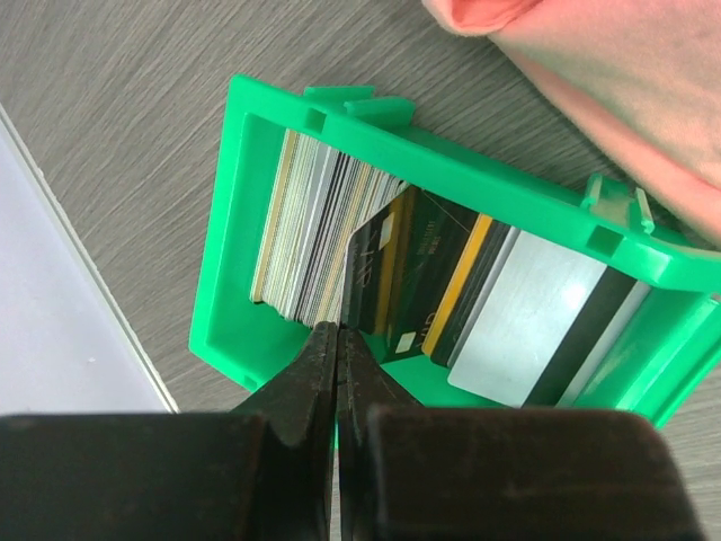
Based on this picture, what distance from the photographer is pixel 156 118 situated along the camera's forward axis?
282mm

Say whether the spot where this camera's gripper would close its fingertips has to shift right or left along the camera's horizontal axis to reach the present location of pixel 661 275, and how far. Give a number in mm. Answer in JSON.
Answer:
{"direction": "right", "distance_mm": 83}

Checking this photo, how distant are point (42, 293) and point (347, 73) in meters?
0.313

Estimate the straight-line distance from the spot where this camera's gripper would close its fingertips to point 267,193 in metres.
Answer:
0.069

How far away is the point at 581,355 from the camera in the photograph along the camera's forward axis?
0.196 m

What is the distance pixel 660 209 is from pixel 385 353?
120mm

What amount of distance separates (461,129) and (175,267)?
0.204m

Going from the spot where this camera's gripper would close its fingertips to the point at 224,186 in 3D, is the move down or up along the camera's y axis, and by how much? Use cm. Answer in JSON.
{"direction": "up", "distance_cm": 4.9}

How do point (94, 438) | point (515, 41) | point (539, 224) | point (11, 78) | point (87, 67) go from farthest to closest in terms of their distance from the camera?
point (11, 78), point (87, 67), point (515, 41), point (539, 224), point (94, 438)

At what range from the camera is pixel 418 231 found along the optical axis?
185 mm

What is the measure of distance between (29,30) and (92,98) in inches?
2.57

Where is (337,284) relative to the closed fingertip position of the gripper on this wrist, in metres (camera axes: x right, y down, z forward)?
(-0.002, -0.013, 0.045)

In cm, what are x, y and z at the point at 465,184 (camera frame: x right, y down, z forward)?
(2.9, -2.4, 13.4)

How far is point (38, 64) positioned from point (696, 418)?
41.8 cm

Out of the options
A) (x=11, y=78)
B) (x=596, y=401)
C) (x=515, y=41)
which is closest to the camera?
(x=515, y=41)

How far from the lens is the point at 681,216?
0.173 m

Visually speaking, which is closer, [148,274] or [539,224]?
[539,224]

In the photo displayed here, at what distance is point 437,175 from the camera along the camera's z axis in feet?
0.449

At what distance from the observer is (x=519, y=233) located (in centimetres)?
19.3

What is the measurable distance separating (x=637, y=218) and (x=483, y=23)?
0.073 meters

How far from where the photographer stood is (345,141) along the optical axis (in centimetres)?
14.7

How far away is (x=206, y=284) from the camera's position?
0.196m

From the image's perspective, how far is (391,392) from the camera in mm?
90

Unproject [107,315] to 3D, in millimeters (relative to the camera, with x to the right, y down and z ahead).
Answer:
(-213, 37, 401)

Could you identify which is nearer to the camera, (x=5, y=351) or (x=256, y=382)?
(x=256, y=382)

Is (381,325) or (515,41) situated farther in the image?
(381,325)

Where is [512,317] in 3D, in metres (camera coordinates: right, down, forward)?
(0.063, 0.019, 0.205)
